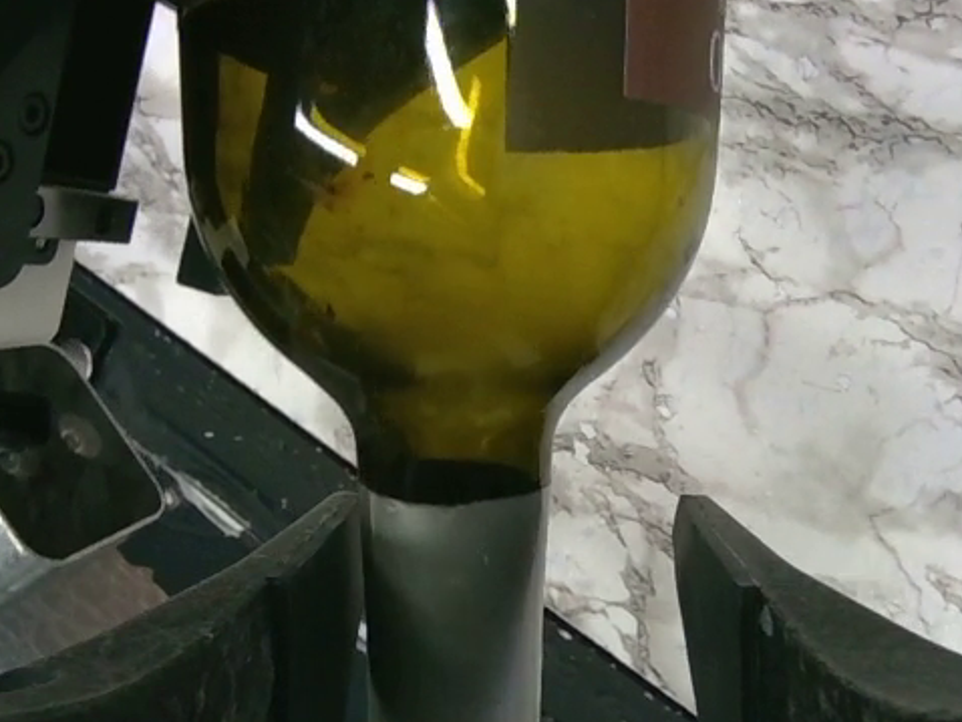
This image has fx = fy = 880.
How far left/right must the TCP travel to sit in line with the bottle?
Best guess: 0.2 in to the left.
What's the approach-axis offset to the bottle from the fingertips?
Roughly 0.3 in.
